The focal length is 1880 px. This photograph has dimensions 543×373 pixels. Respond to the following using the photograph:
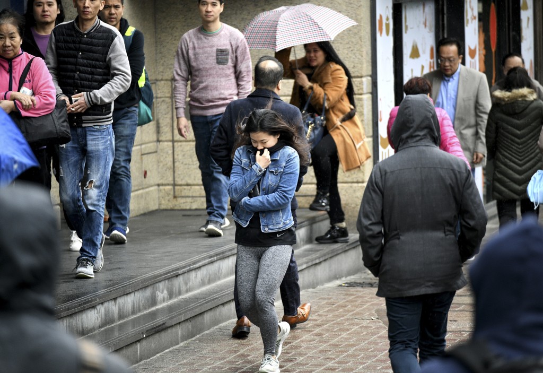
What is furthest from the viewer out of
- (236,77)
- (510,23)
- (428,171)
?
(510,23)

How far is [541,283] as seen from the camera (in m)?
4.02

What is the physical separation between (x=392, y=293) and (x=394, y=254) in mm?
201

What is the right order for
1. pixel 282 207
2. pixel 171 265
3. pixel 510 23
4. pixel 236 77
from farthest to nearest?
pixel 510 23, pixel 236 77, pixel 171 265, pixel 282 207

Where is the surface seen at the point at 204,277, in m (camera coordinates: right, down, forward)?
(-0.51, 0.70, 14.45)

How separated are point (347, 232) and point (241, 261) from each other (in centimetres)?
701

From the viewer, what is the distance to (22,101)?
11656mm

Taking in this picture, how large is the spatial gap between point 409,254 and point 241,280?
2.23 metres

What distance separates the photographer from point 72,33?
1306 centimetres

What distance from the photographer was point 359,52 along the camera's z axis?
786 inches

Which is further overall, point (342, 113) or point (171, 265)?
point (342, 113)

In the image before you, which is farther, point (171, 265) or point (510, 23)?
point (510, 23)

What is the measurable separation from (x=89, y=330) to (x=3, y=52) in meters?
1.87

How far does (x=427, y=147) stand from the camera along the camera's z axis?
966 cm

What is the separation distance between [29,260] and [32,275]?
3 cm

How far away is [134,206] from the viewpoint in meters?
19.6

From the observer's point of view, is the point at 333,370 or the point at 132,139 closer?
the point at 333,370

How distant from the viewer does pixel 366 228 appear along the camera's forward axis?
948 centimetres

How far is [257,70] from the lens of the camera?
12797 millimetres

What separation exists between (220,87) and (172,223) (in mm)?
2460

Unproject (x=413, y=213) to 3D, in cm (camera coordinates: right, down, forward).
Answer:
(71, 13, 942)

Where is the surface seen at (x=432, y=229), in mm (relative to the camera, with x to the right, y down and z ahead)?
(808, 216, 9437)

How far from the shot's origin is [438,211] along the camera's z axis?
9.41m
